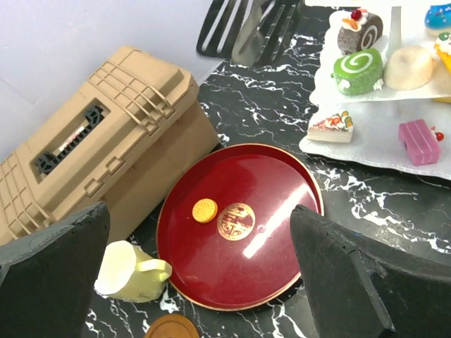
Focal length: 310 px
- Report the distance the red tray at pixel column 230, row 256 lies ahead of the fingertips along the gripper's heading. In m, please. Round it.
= 0.14
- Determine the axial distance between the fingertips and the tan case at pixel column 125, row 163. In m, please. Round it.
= 0.25
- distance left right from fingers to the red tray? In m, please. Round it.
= 0.05 to the right
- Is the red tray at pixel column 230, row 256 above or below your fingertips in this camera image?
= below
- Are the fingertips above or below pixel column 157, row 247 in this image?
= above
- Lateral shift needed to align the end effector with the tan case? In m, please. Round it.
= 0.13 to the left
